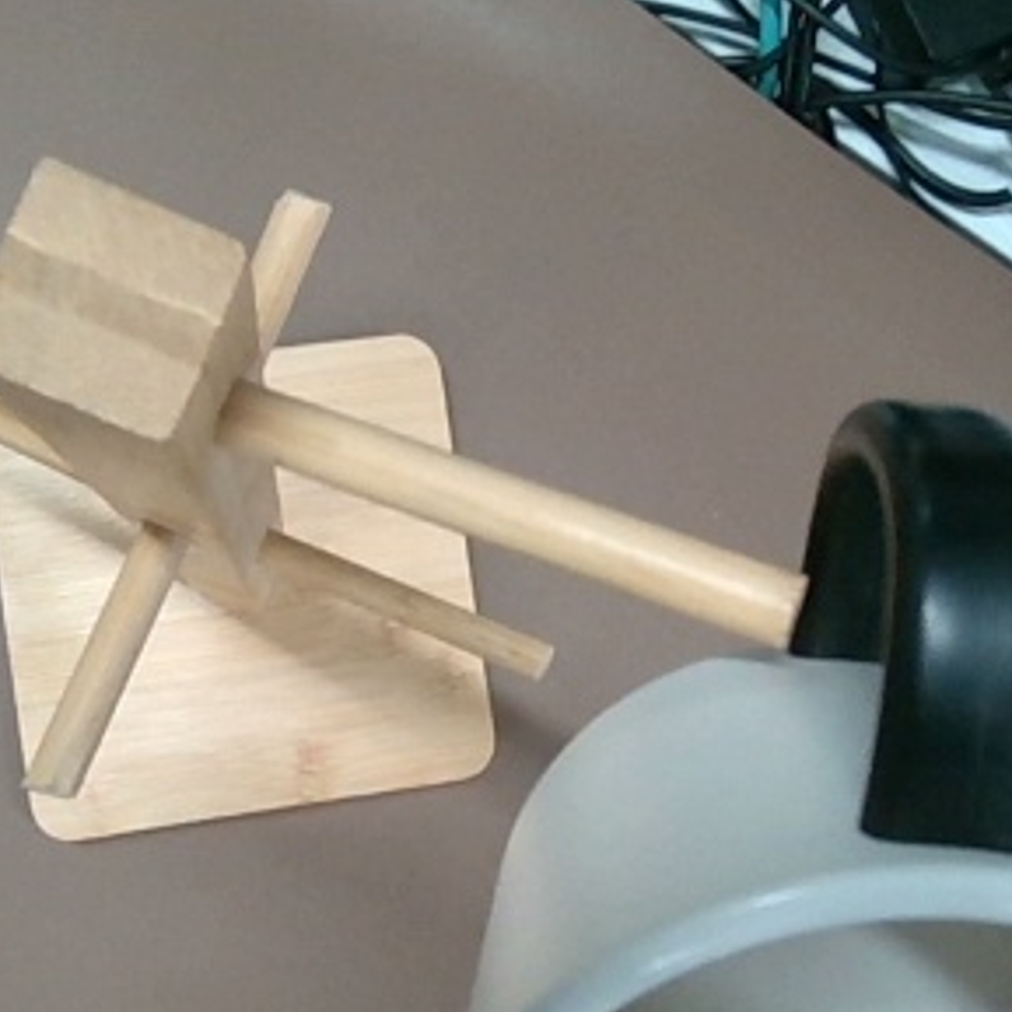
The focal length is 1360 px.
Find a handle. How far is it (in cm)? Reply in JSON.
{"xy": [936, 565], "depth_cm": 11.7}
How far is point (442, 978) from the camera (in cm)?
49.1
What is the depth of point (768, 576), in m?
0.191
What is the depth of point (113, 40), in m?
0.487
